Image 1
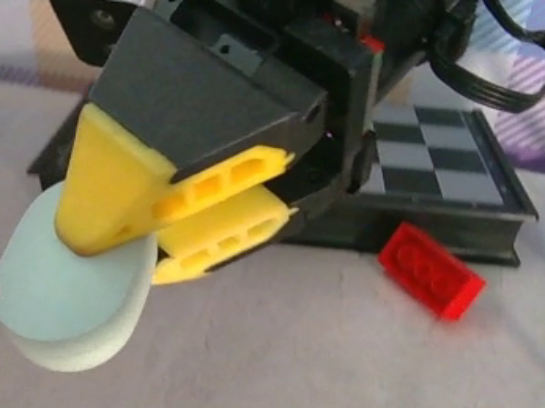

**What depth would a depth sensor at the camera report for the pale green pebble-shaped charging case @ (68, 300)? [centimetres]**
Around 15.8 cm

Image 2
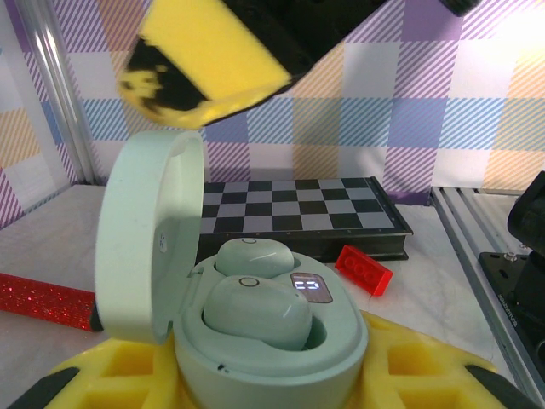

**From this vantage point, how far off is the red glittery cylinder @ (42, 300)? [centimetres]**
Around 35.2 cm

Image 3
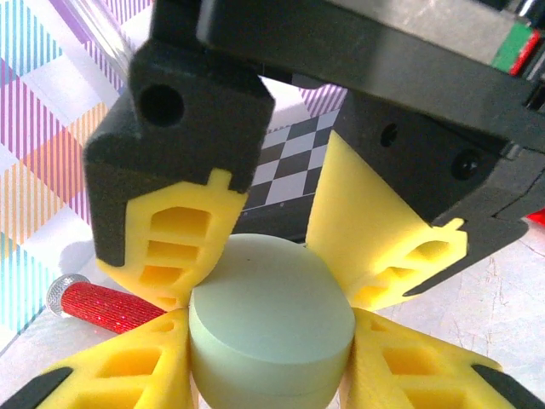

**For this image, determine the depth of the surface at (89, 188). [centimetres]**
Around 5.1 cm

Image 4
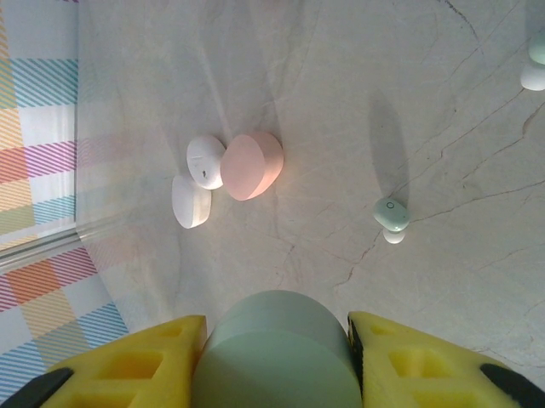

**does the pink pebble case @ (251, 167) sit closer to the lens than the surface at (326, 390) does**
No

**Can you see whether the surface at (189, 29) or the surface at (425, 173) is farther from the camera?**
The surface at (189, 29)

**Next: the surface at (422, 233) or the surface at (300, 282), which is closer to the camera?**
The surface at (422, 233)

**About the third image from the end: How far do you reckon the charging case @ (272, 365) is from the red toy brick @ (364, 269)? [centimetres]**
Around 36.2 cm

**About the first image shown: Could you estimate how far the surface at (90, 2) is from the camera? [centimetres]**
Around 22.1 cm

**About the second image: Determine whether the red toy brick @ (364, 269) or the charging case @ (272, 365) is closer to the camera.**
The charging case

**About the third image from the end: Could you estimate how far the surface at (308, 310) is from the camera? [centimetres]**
Around 6.4 cm

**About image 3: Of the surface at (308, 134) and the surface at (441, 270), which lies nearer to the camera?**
The surface at (441, 270)

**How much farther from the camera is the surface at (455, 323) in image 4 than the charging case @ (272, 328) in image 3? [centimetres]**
12.4 cm

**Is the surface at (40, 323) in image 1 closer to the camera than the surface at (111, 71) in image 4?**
Yes

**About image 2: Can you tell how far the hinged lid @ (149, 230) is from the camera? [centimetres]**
Around 5.0 cm

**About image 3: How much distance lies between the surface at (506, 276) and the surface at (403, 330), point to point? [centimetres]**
Around 18.1 cm

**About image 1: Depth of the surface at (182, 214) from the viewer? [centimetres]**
Around 17.2 cm

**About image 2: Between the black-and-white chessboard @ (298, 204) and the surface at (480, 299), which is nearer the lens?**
The surface at (480, 299)

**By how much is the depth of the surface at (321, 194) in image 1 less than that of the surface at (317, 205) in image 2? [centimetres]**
28.5 cm

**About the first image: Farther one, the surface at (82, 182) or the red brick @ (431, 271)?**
The red brick @ (431, 271)

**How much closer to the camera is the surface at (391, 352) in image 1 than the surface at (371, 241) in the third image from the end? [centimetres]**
5.7 cm

